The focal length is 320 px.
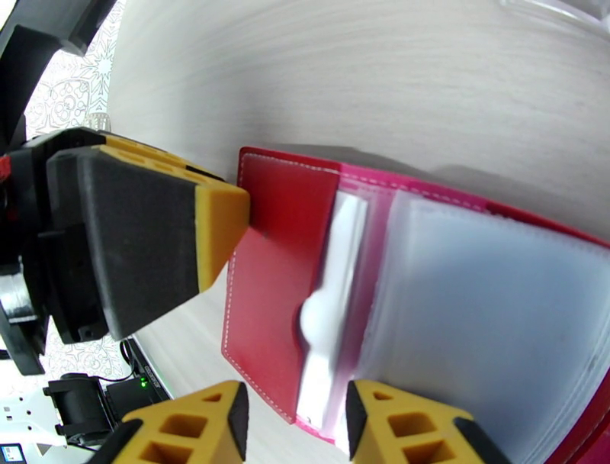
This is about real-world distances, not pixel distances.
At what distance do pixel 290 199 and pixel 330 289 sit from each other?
32 mm

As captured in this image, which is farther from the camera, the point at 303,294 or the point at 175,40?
the point at 175,40

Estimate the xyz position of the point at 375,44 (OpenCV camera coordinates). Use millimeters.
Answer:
(21, -56, 80)

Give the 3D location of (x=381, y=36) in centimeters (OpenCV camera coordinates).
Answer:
(2.3, -5.8, 7.8)

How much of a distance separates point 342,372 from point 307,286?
0.031 m

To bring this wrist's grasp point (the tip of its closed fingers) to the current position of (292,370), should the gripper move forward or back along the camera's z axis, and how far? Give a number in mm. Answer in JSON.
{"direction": "forward", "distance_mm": 25}

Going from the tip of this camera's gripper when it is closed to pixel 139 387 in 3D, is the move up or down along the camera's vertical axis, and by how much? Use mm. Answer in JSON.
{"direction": "down", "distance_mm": 131}

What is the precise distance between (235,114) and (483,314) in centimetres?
12.4

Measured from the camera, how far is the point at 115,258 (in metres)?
0.079

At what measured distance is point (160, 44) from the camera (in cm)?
20.5

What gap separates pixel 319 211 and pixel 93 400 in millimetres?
343

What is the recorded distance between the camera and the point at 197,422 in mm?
68

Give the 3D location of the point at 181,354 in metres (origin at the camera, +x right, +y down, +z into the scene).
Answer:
(-0.098, 0.095, 0.234)

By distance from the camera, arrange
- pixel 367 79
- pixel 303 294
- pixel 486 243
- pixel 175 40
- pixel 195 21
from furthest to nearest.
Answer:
pixel 175 40 → pixel 195 21 → pixel 303 294 → pixel 367 79 → pixel 486 243

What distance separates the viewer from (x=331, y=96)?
95mm

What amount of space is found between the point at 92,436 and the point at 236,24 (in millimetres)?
395

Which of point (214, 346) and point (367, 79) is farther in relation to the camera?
point (214, 346)

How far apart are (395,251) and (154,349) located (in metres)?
0.317

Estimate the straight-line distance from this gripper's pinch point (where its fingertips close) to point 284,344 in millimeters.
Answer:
30

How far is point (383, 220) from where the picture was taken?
0.083 m

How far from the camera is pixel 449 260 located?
0.068m

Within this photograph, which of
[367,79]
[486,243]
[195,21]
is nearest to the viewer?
[486,243]

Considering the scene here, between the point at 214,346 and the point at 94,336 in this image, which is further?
the point at 214,346

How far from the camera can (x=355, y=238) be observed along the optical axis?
0.088 meters

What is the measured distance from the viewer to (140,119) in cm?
24.5

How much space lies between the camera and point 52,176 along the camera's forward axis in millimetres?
64

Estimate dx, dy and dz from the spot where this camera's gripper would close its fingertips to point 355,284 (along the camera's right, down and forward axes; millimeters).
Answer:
(13, -35, 0)
